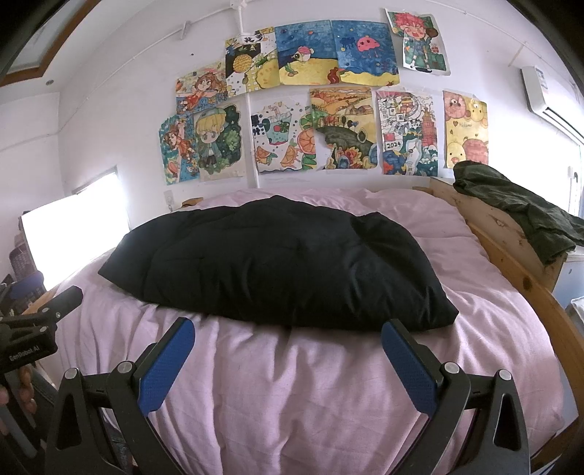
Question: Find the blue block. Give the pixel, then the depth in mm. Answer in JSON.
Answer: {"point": null, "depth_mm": null}

Question: Is the point at [170, 274] nearer than 600 mm to the camera or not? Answer in JSON.
Answer: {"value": true}

Question: At what distance from the camera does the bed at [310, 384] appear? (Unit: mm) Answer in JSON.
Answer: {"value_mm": 186}

